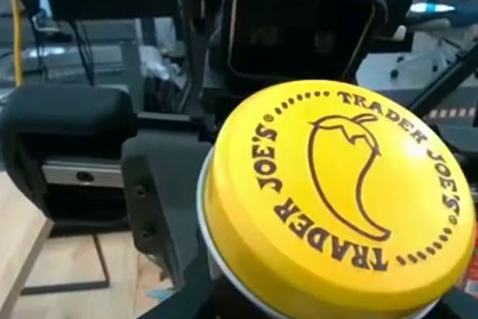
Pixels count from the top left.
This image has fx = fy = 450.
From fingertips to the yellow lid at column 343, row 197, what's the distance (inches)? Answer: 1.7
